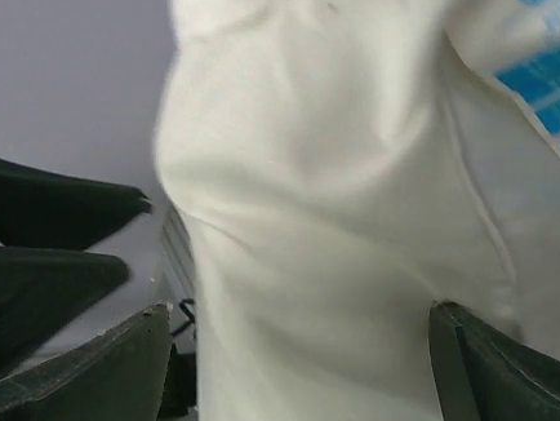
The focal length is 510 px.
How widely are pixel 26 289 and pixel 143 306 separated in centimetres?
71.2

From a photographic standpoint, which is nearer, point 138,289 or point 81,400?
point 81,400

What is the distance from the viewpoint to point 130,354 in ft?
0.388

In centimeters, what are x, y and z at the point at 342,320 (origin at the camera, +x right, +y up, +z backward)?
(1.8, -3.1, -14.0)

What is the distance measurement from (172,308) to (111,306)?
15.3 centimetres

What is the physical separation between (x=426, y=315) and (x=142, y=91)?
1.958 feet

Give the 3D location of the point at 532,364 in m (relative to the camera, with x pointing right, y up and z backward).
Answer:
(0.046, -0.028, -0.087)

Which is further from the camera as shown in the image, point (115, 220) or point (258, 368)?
point (115, 220)

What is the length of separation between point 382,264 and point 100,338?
0.073 m

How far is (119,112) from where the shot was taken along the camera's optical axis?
2.203ft

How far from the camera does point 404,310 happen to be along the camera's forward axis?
0.138 metres

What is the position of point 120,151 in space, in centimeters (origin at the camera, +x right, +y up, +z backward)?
(-21.2, 7.7, -70.4)

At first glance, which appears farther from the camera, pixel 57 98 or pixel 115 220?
pixel 57 98

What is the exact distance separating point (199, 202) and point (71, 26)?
20.49 inches

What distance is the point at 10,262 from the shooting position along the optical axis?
196mm

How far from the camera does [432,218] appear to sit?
0.135m

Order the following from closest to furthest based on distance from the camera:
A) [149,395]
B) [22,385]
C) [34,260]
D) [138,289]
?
[22,385] → [149,395] → [34,260] → [138,289]

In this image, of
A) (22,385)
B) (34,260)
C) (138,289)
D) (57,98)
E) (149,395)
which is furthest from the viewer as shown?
(138,289)

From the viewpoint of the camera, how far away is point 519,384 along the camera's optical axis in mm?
80

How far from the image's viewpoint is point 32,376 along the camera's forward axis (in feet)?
0.304

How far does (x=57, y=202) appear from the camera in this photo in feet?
0.833

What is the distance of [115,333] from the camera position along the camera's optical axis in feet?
0.385

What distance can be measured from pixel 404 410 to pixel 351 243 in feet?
0.161
